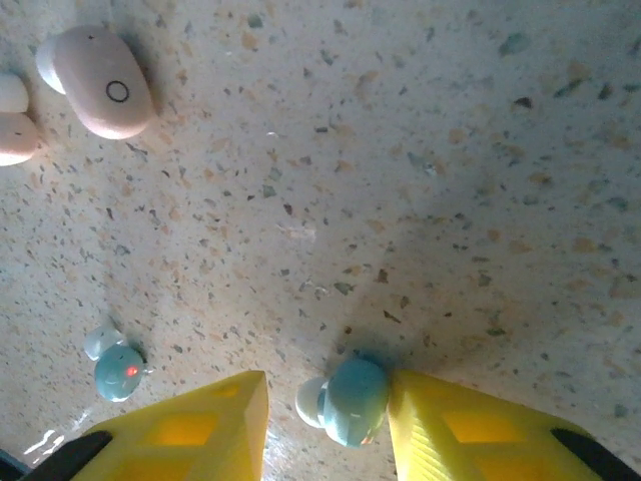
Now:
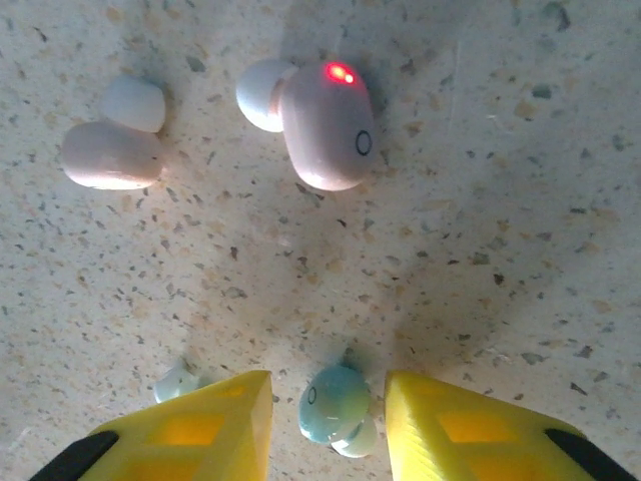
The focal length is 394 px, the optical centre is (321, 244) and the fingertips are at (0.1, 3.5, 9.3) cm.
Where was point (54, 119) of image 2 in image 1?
out of view
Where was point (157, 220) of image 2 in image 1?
[56, 192]
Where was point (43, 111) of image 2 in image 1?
out of view
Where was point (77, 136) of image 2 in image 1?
out of view
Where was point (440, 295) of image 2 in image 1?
[253, 231]
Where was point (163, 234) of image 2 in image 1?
[64, 204]
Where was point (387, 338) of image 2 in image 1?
[231, 279]
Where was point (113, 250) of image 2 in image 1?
[39, 223]
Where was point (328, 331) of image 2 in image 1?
[190, 278]
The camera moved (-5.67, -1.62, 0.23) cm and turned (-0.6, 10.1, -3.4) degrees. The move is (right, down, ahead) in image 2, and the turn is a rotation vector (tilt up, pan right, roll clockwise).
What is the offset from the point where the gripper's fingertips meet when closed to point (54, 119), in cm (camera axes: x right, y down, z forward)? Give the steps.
Same point in image 1: out of view, so can't triangulate
Depth ≈ 9.5 cm
Right of the camera = (x − centre x) × depth ÷ focal length = (54 − 321) × 9.5 ÷ 394 = -6.4 cm
Down from the camera = (y − centre y) × depth ÷ focal length = (119 − 244) × 9.5 ÷ 394 = -3.0 cm
Offset = (right, down, depth) − fingertips = (-6.4, -3.0, 9.5) − (0.1, 3.5, 9.3) = (-6.5, -6.5, 0.2) cm
Between the fingers? no
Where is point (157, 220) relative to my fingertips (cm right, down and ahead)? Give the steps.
Same point in image 1: (56, 192)
Lens distortion: small
Corrected for the turn = (56, 192) rotated by (0.6, -10.1, 3.4) degrees = (-56, 159)
Parallax in x = -56 − 157 = -213 px
Pixels from centre = -56 − 321 = -377 px
Depth = (focal length × move right − pixels from centre × move ahead) ÷ parallax = (394 × (-5.67) − (-377) × 0.23) ÷ (-213) = (-2233.98 − (-86.71)) ÷ (-213) = -2147.27 ÷ (-213) = 10.1 cm
Right of the camera = (x − centre x) × depth ÷ focal length = (157 − 321) × 10.1 ÷ 394 = -4.2 cm
Down from the camera = (y − centre y) × depth ÷ focal length = (220 − 244) × 10.1 ÷ 394 = -0.6 cm
Offset = (right, down, depth) − fingertips = (-4.2, -0.6, 10.1) − (0.1, 3.5, 9.3) = (-4.3, -4.1, 0.8) cm
Between the fingers? no
